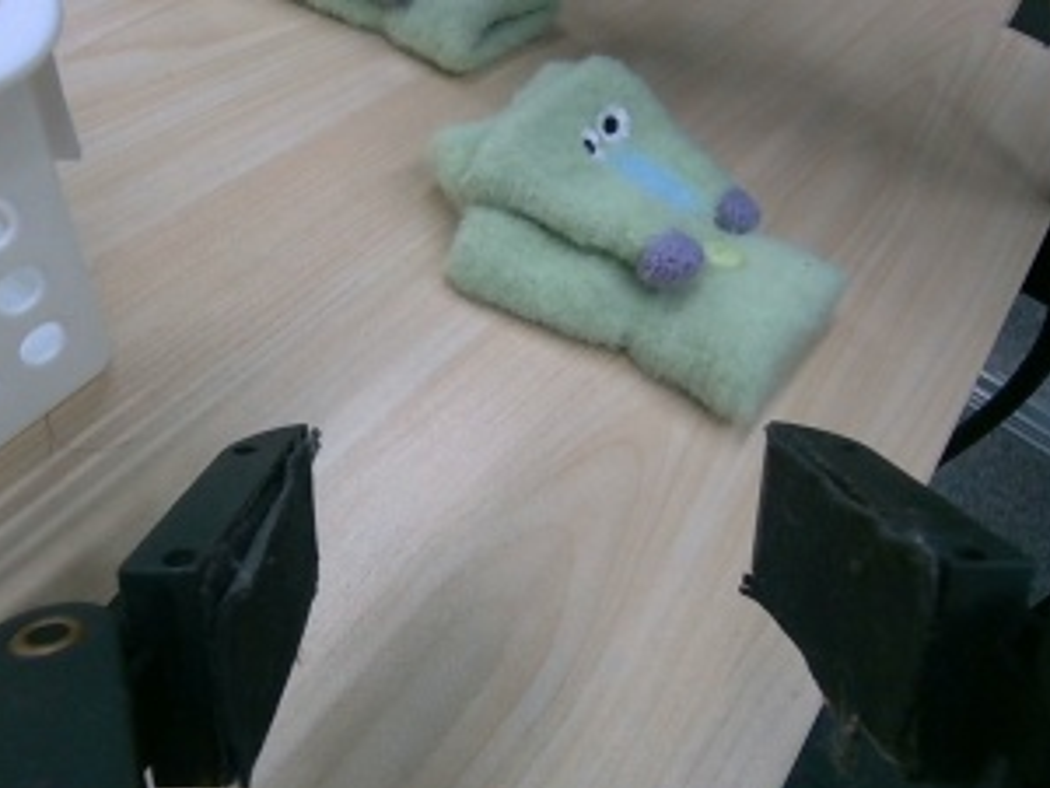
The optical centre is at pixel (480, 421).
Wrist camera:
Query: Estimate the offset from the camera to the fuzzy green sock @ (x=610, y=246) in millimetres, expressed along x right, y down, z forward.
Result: [32, -43, 188]
